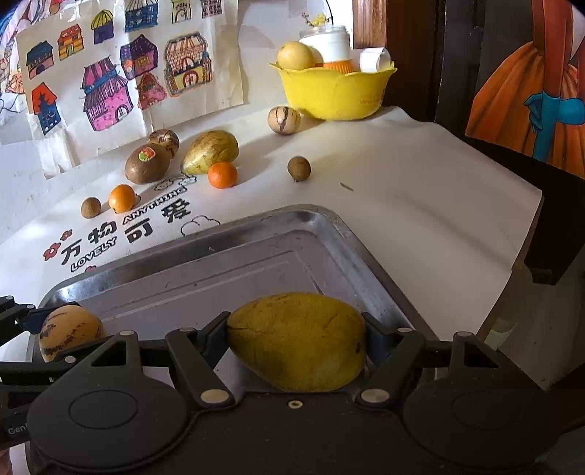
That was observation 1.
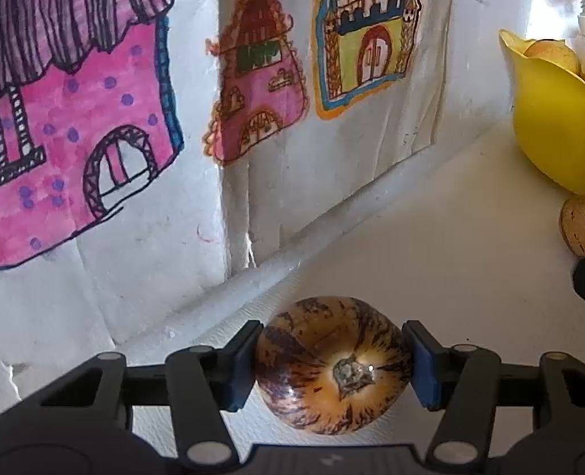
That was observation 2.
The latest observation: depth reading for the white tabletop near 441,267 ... 216 mm
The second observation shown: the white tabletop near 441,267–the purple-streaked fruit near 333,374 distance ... 122 mm
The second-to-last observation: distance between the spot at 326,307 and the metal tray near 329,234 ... 121 mm
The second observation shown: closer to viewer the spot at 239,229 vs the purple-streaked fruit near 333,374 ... the purple-streaked fruit near 333,374
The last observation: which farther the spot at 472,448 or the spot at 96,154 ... the spot at 96,154
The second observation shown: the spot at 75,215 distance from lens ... 106 mm
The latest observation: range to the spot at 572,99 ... 220 mm
